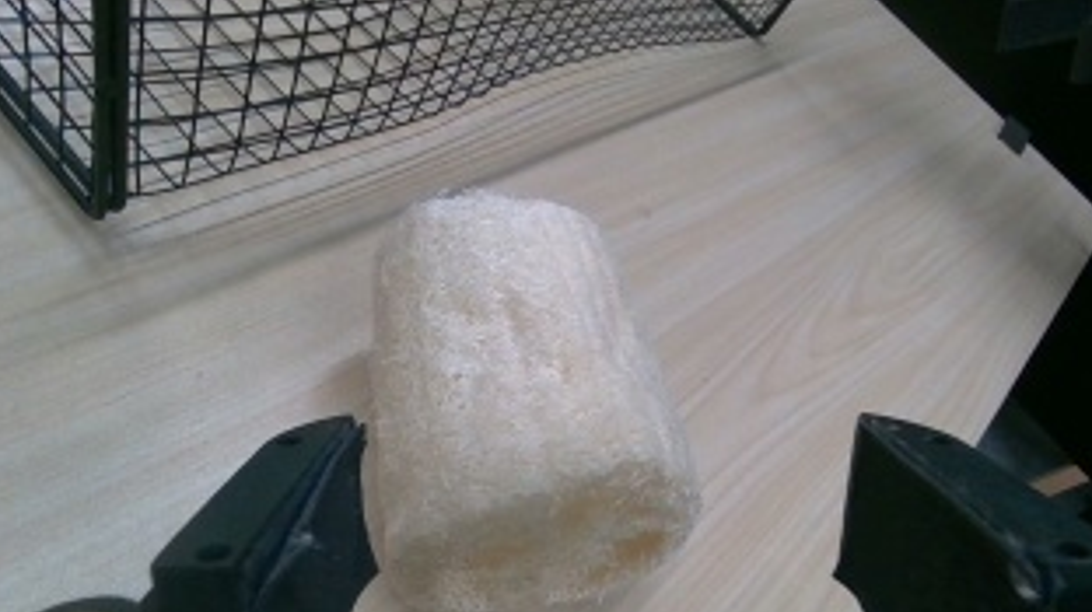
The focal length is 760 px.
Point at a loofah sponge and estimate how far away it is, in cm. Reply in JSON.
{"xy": [530, 480], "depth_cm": 12.7}
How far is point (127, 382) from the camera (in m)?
0.167
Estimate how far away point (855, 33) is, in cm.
48.8
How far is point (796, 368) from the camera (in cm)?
27.8
